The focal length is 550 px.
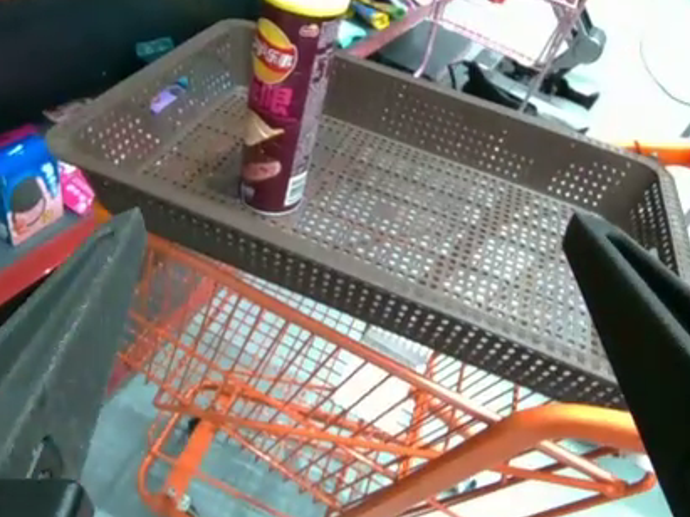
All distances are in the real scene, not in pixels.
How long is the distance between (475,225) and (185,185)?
0.299 m

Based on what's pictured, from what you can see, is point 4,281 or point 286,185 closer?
point 286,185

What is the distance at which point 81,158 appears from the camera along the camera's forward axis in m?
0.435

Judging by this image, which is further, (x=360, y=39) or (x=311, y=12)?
(x=360, y=39)

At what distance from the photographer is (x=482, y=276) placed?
20.79 inches

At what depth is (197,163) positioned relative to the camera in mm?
562

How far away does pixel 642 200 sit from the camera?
1.993 ft

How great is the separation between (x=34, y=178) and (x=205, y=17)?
0.633 m

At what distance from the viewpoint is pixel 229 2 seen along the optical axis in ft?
3.986

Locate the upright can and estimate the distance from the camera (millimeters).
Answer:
[287,93], 446 millimeters

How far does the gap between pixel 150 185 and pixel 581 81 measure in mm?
2165

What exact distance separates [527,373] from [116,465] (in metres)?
0.932

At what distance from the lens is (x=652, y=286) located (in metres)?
0.105

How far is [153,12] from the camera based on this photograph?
1032 mm

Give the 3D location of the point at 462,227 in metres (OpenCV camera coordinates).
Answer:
(0.119, -0.033, 0.575)

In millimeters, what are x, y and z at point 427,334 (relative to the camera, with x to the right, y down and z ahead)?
(60, 57, 420)

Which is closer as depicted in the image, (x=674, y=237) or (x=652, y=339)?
(x=652, y=339)

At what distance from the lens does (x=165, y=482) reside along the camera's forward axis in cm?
91.4
